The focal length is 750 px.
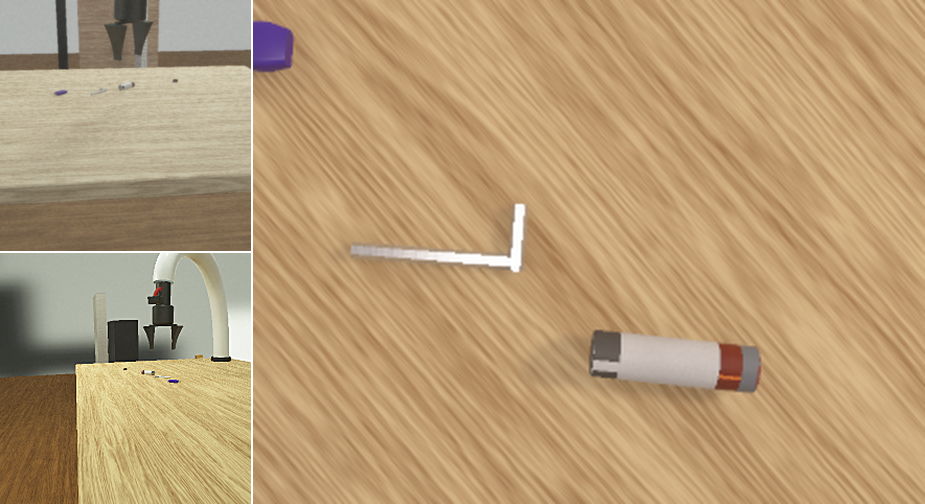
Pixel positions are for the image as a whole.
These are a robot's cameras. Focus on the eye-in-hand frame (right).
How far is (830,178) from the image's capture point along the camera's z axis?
9.62 inches

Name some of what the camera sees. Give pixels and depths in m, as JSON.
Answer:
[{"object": "hex key", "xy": [456, 257], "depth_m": 0.231}, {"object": "battery", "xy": [674, 361], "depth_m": 0.224}]

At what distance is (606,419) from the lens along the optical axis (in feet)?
0.775

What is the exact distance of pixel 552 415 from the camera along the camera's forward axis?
235mm

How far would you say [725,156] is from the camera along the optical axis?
24.3 centimetres

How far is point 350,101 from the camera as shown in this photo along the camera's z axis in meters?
0.236

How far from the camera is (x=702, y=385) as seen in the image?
0.745 feet

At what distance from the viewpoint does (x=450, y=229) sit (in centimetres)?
23.6

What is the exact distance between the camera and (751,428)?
0.784 feet
